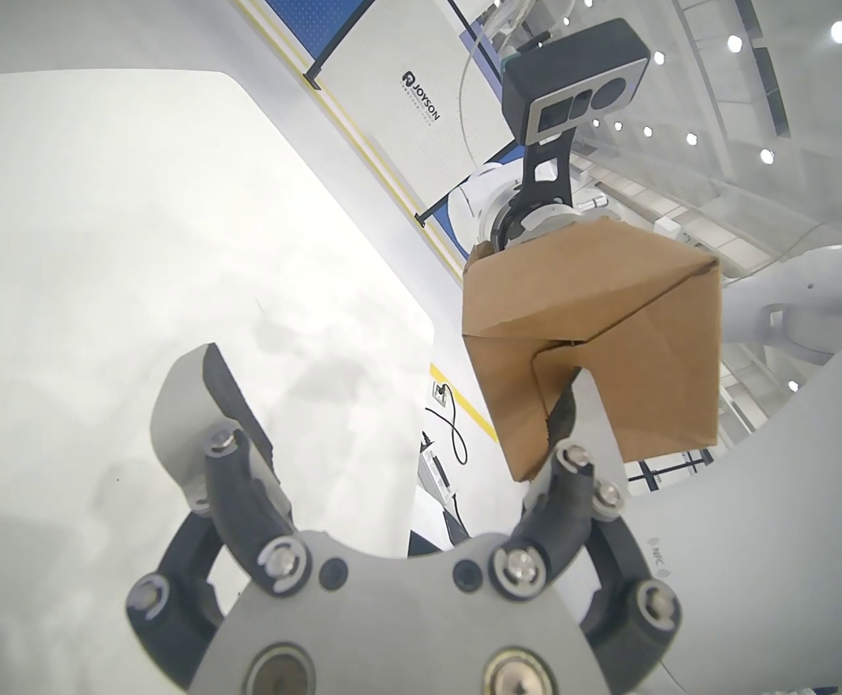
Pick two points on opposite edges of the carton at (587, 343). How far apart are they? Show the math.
Real size ~ 8.2 cm
Endpoints: (472, 364), (720, 321)
Size in the image = sqrt((720 - 472)**2 + (364 - 321)**2) = 252 px
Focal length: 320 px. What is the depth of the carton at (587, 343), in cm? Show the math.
Distance from the camera = focal length * real size / size in the image = 320 * 8.2 / 252 = 10.4 cm
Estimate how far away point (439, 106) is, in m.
2.414
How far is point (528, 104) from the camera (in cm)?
15.0
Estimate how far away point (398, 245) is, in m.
2.405
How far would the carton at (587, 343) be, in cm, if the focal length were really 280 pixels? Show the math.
Distance from the camera = focal length * real size / size in the image = 280 * 8.2 / 252 = 9.1 cm
